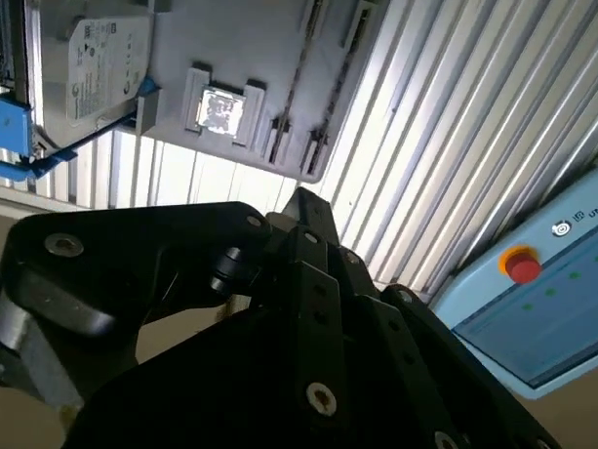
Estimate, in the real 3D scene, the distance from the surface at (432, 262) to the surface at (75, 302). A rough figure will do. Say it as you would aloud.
Forty-one centimetres.
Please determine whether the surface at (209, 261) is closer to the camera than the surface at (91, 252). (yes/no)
No.
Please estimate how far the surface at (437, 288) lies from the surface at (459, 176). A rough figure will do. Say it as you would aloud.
Fourteen centimetres.
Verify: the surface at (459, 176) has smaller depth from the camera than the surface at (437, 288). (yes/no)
Yes.
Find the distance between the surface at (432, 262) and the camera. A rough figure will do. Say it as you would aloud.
Forty-three centimetres.
